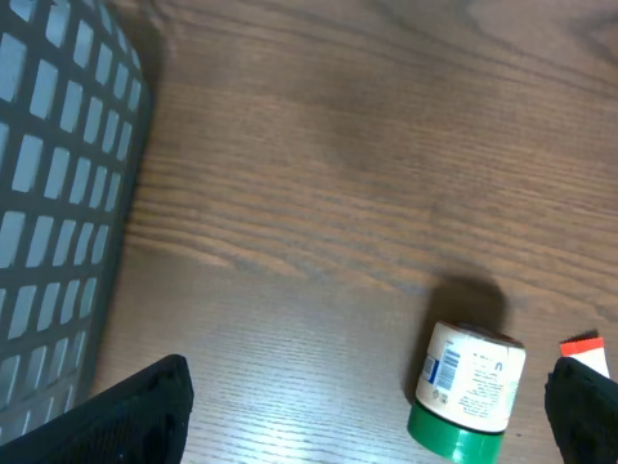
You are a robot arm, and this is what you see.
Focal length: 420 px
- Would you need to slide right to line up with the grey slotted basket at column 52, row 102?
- no
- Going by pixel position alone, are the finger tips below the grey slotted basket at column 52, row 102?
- yes
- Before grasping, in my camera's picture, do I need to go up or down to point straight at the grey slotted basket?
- up
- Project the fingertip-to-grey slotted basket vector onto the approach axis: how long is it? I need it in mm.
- 139 millimetres
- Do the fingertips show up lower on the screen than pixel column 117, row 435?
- no
